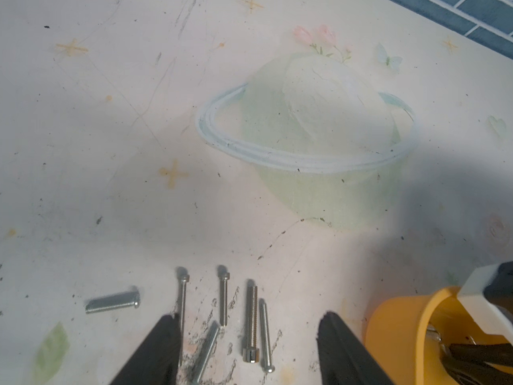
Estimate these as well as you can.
What's the horizontal offset of the silver-grey metal screw at (263, 306) from the tool tip in this view? (Unit: cm) -> Just about 1.2 cm to the right.
The silver-grey metal screw at (263, 306) — depth? (Unit: cm) -> About 21.0 cm.
